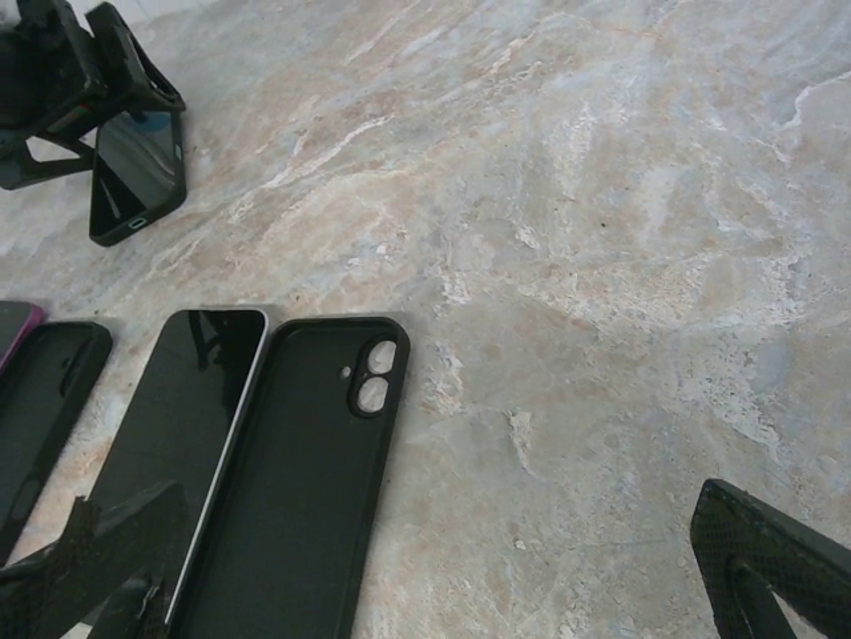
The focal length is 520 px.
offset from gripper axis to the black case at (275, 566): left by 2.5 inches, down by 3.9 inches
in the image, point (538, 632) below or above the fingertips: below
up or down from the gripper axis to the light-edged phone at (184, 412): down
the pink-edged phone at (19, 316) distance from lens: 12.9 inches
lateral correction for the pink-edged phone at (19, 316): left
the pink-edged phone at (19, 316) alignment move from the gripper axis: left by 10.5 inches, down by 2.7 inches
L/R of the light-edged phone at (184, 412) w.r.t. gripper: left
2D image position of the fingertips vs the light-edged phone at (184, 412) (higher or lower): lower
